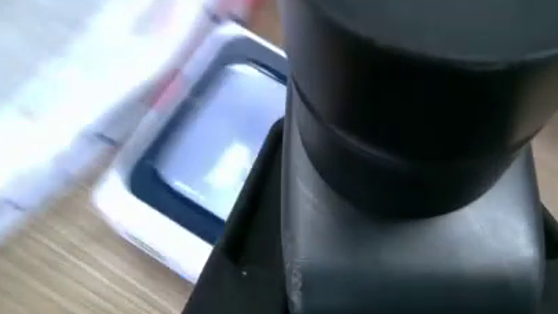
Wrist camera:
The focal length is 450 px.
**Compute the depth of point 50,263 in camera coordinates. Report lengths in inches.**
9.9 in

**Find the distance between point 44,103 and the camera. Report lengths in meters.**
0.284 m

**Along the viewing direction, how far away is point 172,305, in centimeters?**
24.3 cm

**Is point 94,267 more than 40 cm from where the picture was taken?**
no

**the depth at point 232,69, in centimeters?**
22.1 cm

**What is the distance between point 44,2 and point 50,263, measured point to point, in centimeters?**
17.4 cm

